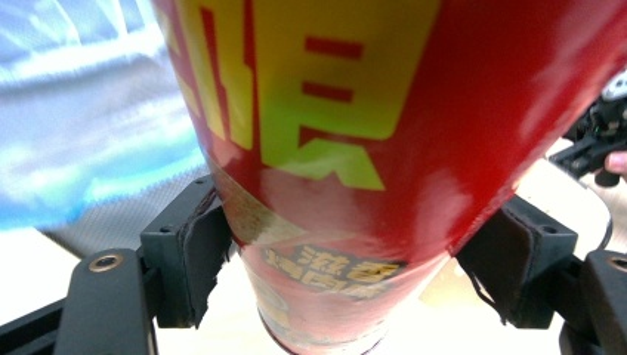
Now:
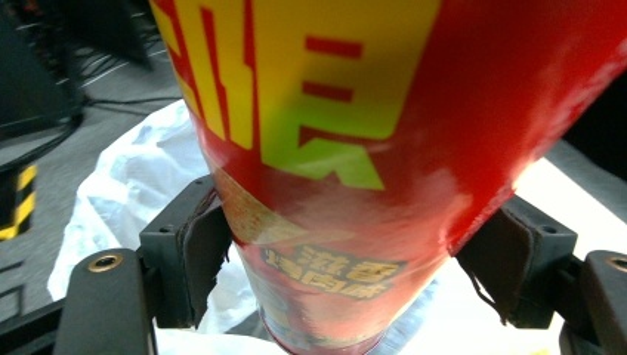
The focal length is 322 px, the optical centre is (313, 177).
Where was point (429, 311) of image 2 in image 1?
hidden
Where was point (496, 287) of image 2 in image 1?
on the gripper
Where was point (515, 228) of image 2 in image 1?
on the gripper
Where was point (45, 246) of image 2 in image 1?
out of view
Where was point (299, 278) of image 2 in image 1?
moved
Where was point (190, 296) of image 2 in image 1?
on the gripper
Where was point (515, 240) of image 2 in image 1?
on the gripper
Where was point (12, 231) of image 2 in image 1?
out of view
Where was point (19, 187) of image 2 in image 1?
out of view
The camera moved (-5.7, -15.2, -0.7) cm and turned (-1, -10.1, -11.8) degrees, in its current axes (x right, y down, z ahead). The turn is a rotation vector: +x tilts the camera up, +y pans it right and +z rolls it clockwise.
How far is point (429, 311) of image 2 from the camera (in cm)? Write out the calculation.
Match in image 1: hidden, so can't triangulate
Depth ≈ 42.5 cm
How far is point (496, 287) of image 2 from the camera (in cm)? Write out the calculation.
Match in image 1: it moves with the camera, so can't triangulate
Depth ≈ 8.2 cm
